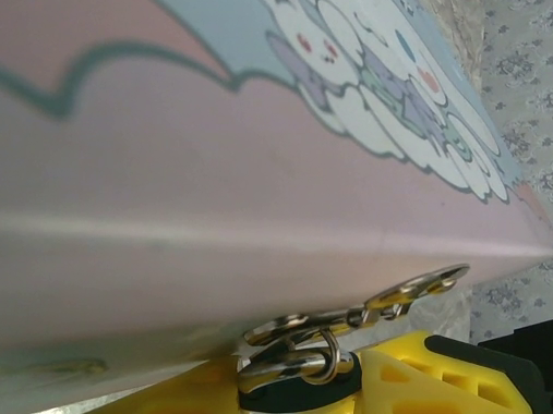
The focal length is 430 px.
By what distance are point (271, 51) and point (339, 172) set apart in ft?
0.07

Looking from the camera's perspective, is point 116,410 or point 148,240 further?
point 116,410

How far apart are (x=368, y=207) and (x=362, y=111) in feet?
0.07

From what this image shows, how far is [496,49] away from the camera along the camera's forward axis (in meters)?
0.62

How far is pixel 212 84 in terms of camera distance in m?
0.05

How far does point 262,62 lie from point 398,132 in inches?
1.39

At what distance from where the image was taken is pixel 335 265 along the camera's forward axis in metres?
0.06

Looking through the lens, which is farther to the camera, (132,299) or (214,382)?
(214,382)

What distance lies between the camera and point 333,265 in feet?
0.20

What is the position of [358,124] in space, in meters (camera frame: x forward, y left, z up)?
(0.076, -0.015, 0.015)

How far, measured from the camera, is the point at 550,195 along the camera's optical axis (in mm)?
564

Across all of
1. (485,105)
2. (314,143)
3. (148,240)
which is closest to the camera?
(148,240)

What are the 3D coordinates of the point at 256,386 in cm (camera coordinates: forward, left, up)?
(7.8, 0.4, -3.3)

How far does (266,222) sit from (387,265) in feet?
0.10

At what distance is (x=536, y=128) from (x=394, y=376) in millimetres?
620

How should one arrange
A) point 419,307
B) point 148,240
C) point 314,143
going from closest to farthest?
point 148,240
point 314,143
point 419,307

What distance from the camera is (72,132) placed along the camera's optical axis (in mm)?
40

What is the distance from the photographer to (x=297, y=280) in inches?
2.45

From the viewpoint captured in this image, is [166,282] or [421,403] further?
[421,403]

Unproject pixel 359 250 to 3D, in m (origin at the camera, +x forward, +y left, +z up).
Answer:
(0.062, -0.012, -0.006)

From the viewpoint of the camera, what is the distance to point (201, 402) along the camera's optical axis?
0.229 ft

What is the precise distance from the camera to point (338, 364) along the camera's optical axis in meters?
0.08
